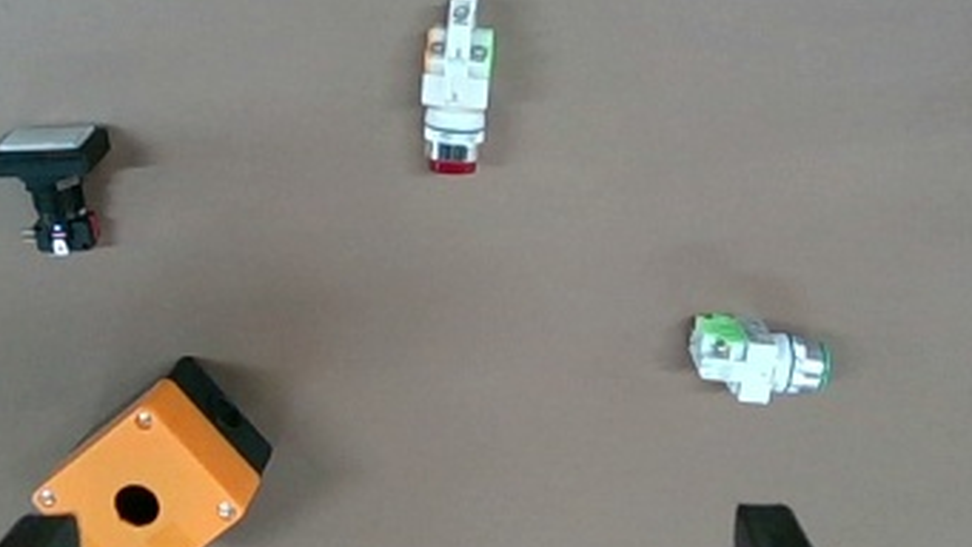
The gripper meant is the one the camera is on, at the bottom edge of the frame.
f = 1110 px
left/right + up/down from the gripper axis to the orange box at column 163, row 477 Left 141 millimeters, then down 137 millimeters
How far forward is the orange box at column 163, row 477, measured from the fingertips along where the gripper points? About 343 millimeters
